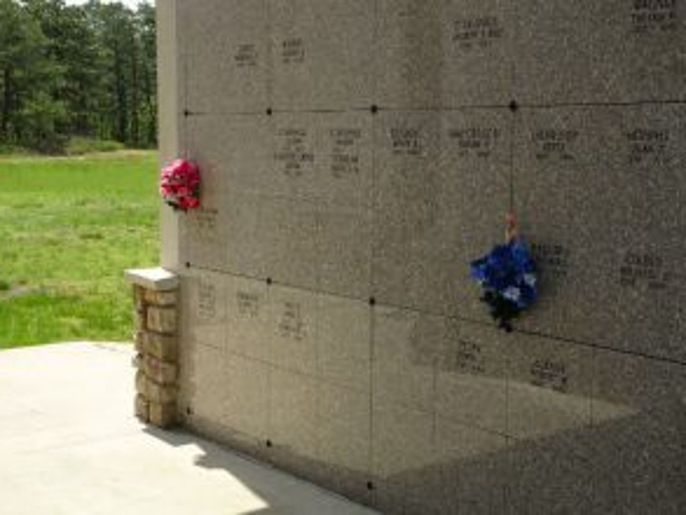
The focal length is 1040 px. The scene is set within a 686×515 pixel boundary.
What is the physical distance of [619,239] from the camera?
3404 mm

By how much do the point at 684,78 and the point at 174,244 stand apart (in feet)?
11.5

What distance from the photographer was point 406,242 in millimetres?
4291

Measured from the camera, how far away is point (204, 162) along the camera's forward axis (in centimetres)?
566

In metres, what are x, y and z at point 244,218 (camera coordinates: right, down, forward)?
(-0.49, -0.20, 5.35)

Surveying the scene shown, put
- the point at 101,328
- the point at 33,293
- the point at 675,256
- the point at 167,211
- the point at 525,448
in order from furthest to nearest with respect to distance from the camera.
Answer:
the point at 33,293 > the point at 101,328 > the point at 167,211 > the point at 525,448 > the point at 675,256

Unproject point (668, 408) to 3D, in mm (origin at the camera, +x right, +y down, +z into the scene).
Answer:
(1062, 495, 3291)

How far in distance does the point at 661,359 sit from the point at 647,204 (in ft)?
1.67

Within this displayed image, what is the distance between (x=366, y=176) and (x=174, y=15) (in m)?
1.92

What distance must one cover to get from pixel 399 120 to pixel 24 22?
4623cm

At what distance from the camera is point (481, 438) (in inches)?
159

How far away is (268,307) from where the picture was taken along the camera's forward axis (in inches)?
206

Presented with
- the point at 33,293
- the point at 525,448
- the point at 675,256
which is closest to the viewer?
the point at 675,256

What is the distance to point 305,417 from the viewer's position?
5.03 meters

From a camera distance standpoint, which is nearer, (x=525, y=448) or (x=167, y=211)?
(x=525, y=448)

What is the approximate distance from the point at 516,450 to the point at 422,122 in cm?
135

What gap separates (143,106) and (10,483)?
5231cm

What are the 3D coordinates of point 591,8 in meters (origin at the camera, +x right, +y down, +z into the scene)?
(0.84, -0.84, 3.43)

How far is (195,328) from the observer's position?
19.3ft

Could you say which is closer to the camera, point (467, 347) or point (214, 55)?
point (467, 347)

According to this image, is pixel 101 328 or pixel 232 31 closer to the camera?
pixel 232 31

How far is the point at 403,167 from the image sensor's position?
14.0ft

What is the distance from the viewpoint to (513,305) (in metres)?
3.64
